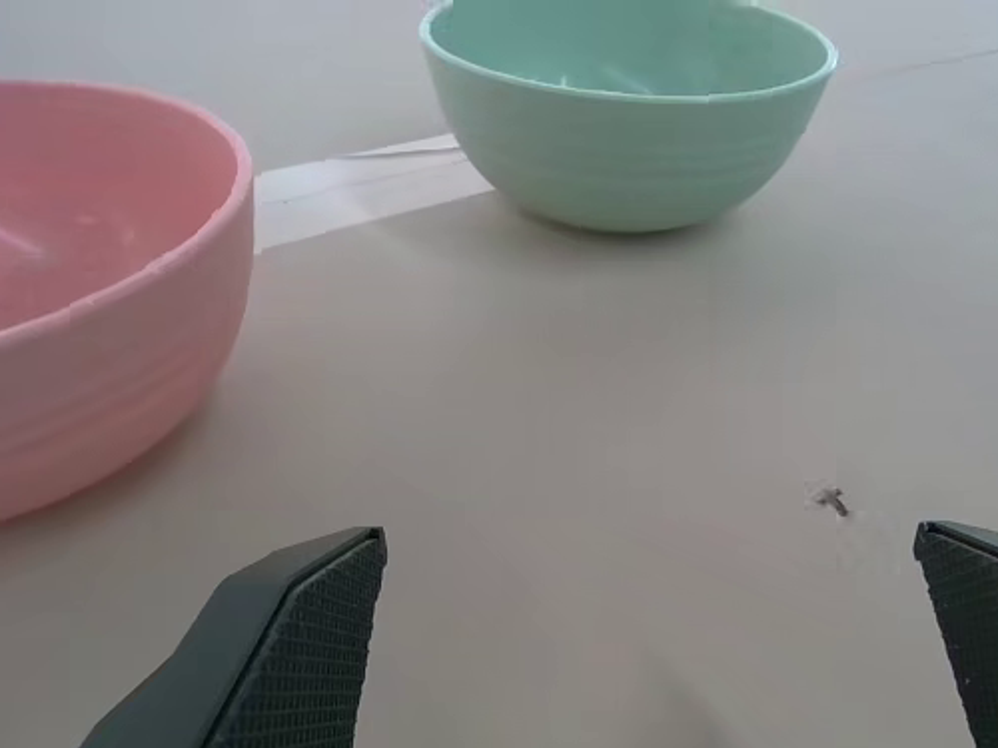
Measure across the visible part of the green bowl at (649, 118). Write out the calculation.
Actual span ≈ 11.1 cm
Endpoints: (447, 117), (808, 119)
Span in pixels = √((808 - 447)² + (119 - 117)²) = 361 px
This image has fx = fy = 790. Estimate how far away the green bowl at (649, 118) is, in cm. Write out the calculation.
Depth = focal length × actual span / span in pixels = 790 × 11.1 / 361 = 24.3 cm
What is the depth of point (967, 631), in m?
0.091
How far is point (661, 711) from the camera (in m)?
0.145
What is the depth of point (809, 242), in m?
0.282
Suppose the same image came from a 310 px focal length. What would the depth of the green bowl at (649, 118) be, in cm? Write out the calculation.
Depth = focal length × actual span / span in pixels = 310 × 11.1 / 361 = 9.5 cm
